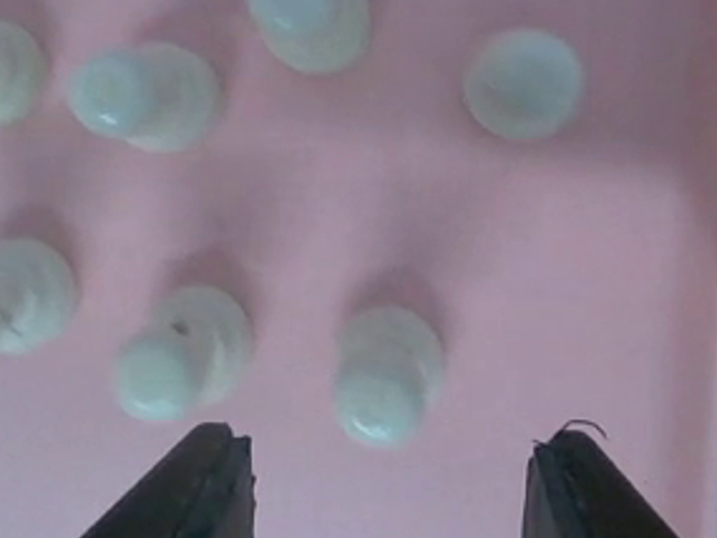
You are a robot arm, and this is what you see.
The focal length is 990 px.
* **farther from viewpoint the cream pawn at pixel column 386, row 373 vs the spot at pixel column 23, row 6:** the spot at pixel column 23, row 6
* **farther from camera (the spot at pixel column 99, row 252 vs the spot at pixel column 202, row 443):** the spot at pixel column 99, row 252
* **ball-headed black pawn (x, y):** not in this picture
